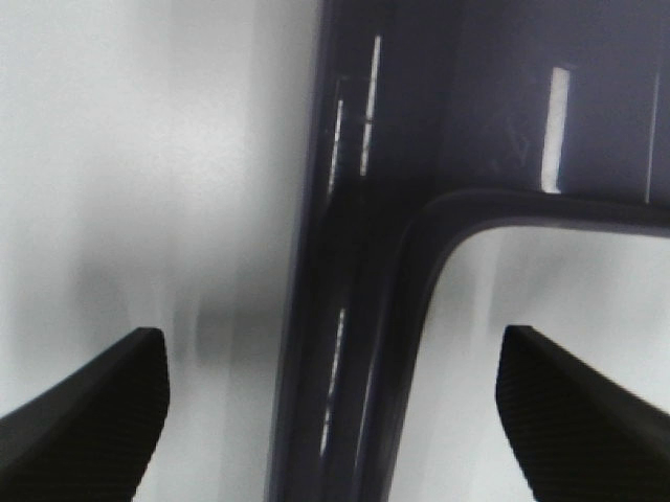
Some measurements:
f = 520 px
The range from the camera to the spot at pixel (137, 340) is 11 centimeters.
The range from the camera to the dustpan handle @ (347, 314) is 15 centimeters.
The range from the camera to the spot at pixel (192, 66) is 13 centimeters.
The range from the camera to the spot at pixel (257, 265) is 15 centimeters.
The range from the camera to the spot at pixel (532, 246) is 15 centimeters.
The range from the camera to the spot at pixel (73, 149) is 13 centimeters.
